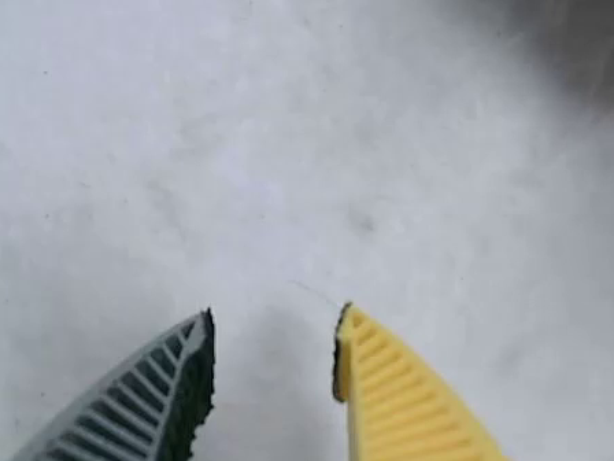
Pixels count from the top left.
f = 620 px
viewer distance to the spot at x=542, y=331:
16.7 centimetres
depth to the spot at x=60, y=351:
21.1 centimetres
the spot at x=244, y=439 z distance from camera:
18.4 centimetres
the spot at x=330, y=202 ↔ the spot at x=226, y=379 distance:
6.3 centimetres
